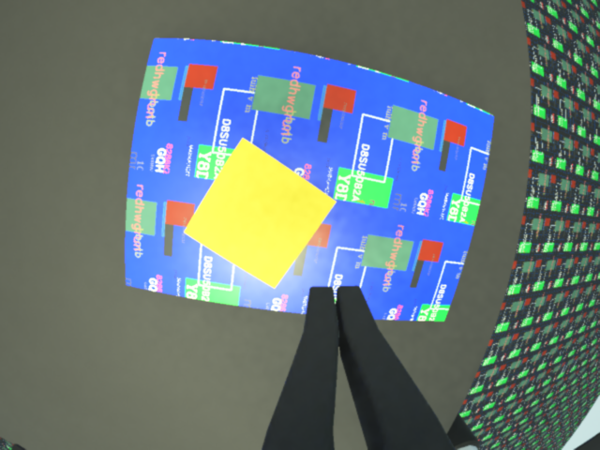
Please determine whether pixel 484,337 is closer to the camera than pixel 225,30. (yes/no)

No.

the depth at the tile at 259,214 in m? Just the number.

0.177

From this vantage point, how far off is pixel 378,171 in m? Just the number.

0.181

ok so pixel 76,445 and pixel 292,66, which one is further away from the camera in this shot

pixel 76,445

